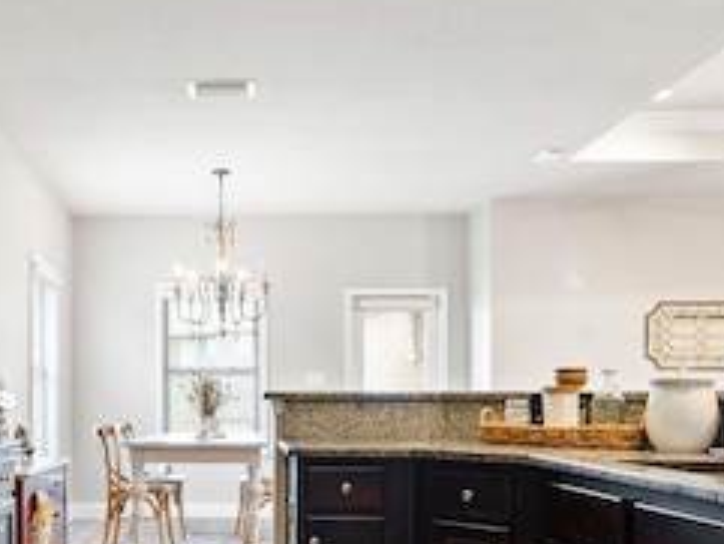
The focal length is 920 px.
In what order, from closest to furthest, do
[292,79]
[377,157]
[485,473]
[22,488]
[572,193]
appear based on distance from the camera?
[485,473] < [22,488] < [292,79] < [377,157] < [572,193]

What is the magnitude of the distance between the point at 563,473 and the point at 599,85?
291cm

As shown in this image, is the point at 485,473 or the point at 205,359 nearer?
the point at 485,473

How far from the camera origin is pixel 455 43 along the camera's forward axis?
4.34 m

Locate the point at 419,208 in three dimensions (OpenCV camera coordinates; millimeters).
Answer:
(423, -501, 8256)

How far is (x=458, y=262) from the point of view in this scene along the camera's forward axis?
8.58m

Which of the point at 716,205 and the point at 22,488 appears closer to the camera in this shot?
the point at 22,488

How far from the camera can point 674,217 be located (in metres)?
8.18

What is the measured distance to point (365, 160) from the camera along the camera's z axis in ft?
21.1

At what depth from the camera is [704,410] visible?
3101 millimetres

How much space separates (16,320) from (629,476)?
4.37 metres

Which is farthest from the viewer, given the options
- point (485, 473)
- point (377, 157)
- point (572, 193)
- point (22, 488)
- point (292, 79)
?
point (572, 193)

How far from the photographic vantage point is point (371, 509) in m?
2.94

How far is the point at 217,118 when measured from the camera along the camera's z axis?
527 centimetres

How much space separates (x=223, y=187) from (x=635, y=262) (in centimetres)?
337

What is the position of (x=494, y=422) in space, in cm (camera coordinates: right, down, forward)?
(47, 57, 354)

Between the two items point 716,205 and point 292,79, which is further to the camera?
point 716,205

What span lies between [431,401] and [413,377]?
4675 millimetres

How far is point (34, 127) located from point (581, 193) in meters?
4.43

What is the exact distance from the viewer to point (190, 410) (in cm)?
791

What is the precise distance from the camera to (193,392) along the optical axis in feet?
25.7

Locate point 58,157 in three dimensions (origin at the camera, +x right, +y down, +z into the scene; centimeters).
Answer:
(-199, -75, 593)

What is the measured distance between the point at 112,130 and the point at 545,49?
240 cm
